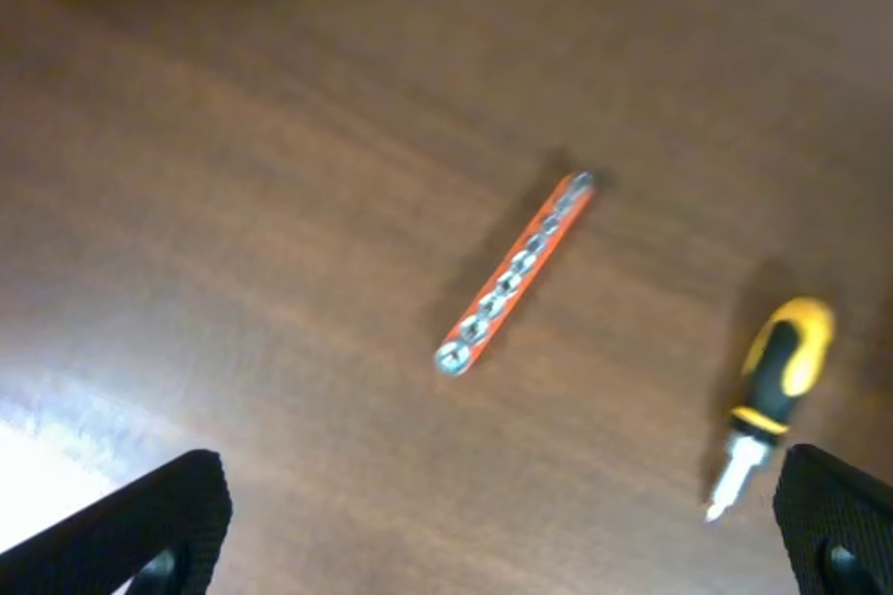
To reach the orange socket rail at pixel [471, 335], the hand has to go left.
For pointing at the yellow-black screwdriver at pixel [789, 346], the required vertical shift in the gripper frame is down.
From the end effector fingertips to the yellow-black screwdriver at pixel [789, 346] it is 230 mm.
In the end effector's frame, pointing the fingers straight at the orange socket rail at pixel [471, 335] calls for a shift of 17 mm left and 82 mm down.
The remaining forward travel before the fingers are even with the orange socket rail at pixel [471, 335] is 174 mm.
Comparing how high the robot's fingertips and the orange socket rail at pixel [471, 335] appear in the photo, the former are lower.
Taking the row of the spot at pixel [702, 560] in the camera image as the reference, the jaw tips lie above it.
